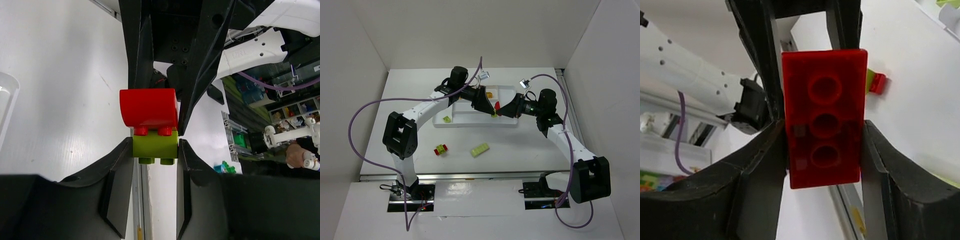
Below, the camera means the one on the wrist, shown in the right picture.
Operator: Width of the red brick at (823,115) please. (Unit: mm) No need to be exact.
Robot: 30
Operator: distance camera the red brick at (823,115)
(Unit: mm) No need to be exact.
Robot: 126
